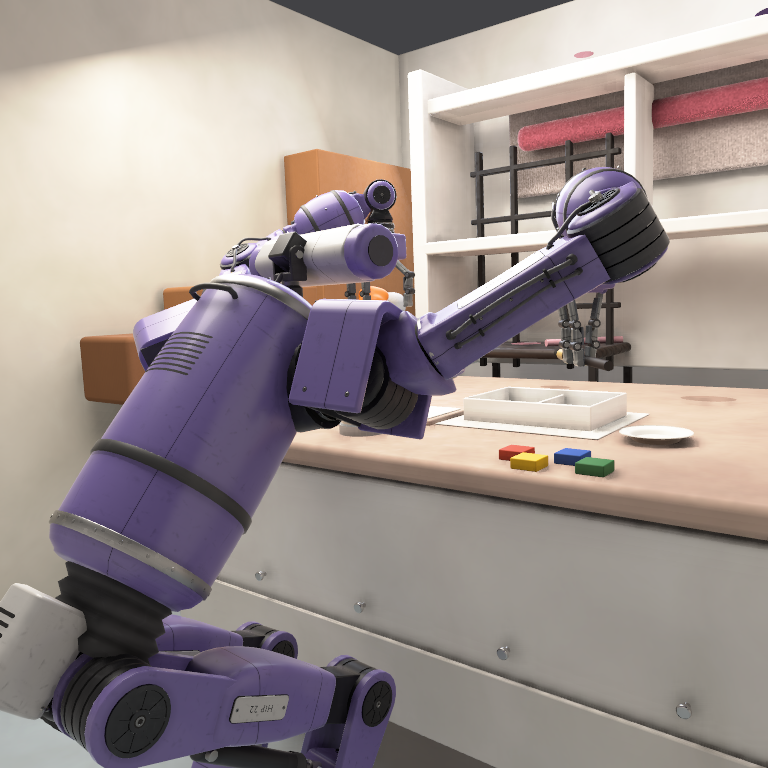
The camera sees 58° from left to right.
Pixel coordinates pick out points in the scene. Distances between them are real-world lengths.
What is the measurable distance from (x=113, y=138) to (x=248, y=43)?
0.821m

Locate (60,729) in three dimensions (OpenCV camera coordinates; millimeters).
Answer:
(-362, 387, 770)

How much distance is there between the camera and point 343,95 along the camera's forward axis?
336.2 cm

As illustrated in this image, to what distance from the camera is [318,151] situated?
2.945 meters

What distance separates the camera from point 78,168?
2.335 meters

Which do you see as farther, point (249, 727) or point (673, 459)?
point (673, 459)

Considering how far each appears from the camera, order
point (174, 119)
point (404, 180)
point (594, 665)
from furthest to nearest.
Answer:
point (404, 180) > point (174, 119) > point (594, 665)

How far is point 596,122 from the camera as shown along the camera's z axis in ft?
8.414

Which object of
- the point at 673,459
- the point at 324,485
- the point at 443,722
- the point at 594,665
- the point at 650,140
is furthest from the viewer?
the point at 650,140

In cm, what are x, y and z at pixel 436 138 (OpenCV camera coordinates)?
(21.6, -101.2, 283.2)

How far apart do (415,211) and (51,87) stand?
137.1 cm

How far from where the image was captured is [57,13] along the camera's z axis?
225.6cm

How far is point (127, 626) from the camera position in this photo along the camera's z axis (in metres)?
0.805

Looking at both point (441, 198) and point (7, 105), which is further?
point (441, 198)

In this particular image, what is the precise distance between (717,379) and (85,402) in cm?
250.2

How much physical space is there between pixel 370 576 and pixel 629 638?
531mm

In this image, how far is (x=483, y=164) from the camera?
119.99 inches

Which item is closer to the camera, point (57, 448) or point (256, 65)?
point (57, 448)

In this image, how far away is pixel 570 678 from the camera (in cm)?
116.3

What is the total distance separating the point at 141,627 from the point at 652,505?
2.403 ft

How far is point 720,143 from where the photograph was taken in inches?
94.82

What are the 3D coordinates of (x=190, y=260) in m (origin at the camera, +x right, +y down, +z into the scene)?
(-0.762, -0.486, 2.706)

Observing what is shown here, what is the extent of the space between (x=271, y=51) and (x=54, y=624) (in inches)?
110.58
